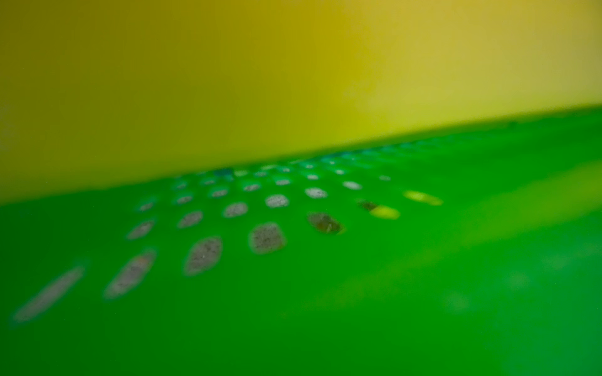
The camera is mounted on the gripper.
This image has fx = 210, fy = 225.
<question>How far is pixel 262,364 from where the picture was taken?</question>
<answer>roughly 1.8 inches</answer>
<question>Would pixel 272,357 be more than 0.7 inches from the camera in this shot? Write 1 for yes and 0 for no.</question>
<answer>1</answer>
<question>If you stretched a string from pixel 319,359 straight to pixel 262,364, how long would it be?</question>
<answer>roughly 0.5 inches</answer>
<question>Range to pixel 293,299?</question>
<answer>roughly 1.9 inches</answer>
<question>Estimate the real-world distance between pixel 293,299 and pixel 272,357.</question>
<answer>roughly 0.4 inches</answer>
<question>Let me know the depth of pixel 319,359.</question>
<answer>roughly 1.8 inches</answer>
